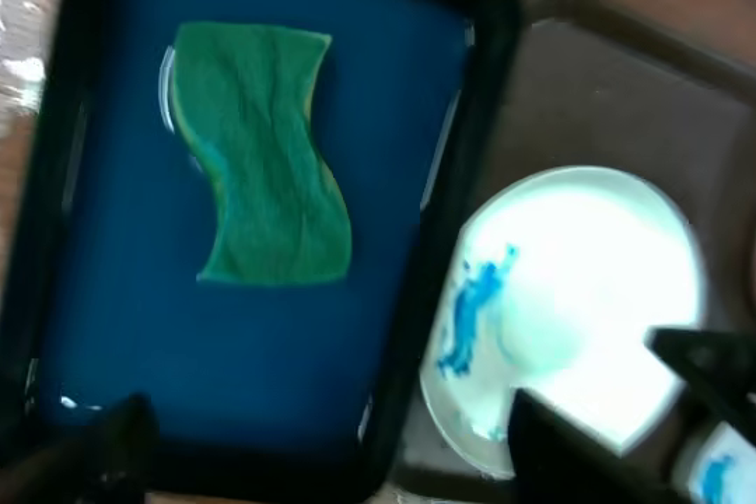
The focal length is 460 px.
### Is there more horizontal room between the green sponge at 244,74 and the left edge of the photo than between it and the right edge?
no

### If you faced the camera, which of your ears, right or left, would be farther from the white plate at 574,273?
right

### Is the green sponge at 244,74 closer to the left or right edge of the photo?
left

